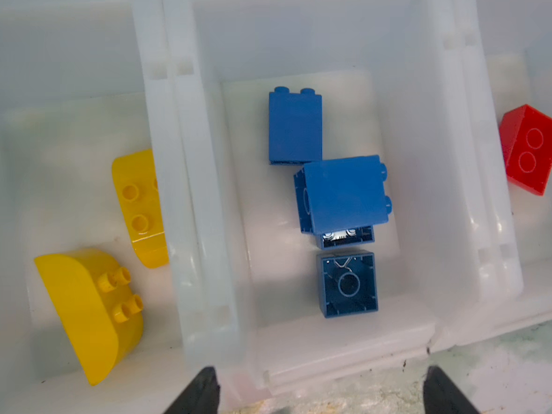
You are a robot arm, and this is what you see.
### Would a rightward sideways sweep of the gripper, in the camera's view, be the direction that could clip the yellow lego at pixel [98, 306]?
No

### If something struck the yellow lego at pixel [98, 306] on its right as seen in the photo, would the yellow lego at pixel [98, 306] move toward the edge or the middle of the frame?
The edge

